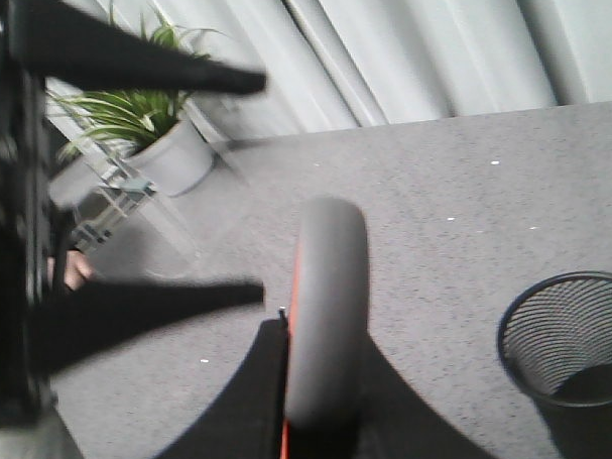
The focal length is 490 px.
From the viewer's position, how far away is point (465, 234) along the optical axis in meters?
0.523

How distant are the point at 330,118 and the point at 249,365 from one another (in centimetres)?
85.3

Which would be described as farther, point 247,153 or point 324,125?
point 247,153

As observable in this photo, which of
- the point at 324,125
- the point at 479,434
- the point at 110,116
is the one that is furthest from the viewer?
the point at 110,116

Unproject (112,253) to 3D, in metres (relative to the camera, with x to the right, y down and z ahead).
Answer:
(-0.434, 0.054, 1.119)

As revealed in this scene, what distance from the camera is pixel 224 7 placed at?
2.742 feet

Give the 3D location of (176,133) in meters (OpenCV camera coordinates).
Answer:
(-0.279, -0.208, 1.072)

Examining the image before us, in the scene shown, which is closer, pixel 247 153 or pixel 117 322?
pixel 117 322

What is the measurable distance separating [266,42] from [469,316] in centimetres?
60.2

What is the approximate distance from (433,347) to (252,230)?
438 mm

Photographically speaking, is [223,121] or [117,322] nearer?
[117,322]

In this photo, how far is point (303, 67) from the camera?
2.762ft

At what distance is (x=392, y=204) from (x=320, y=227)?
576 mm

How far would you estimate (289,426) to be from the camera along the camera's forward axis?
7.4 cm

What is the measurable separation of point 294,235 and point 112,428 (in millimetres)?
339

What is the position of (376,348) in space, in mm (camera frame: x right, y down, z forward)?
(14, 23, 97)

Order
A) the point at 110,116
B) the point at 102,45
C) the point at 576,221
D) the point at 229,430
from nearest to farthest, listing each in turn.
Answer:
the point at 229,430 → the point at 102,45 → the point at 576,221 → the point at 110,116

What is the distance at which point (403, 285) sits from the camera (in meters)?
0.518

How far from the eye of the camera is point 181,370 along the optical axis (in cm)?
62.7

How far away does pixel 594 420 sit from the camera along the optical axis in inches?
10.05

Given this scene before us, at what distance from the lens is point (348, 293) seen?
0.070 m

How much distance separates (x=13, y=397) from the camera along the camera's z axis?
167mm

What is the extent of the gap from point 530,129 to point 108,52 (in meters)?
0.543
